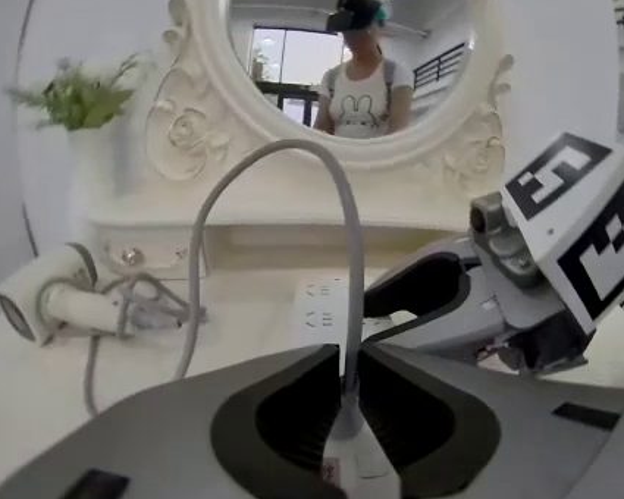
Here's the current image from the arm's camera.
(1) Camera-wise, the point at (241, 138) or the point at (444, 386), which is closer?
Solution: The nearer one is the point at (444, 386).
(2) Which of the point at (187, 178) and the point at (172, 225) is at the front, depth-wise?
Solution: The point at (172, 225), it seems.
(3) What distance is the point at (470, 370) from the camera at? Give it in centimeters.
Solution: 6.3 centimeters from the camera.
(4) Looking at this photo, what's the depth of the point at (381, 190)? Give it in centimeters.
Solution: It's 35.4 centimeters away.
(5) Find the depth of the point at (306, 264). Give it in centimeters.
Solution: Depth: 34.0 centimeters.
(6) Measure the point at (187, 178) to the point at (241, 138), straight line. Give it in centimeters.
Solution: About 11.1 centimeters apart.
(7) Estimate the true distance between the point at (172, 225) and the point at (306, 264). Give it in centimeters.
Solution: Roughly 18.9 centimeters.
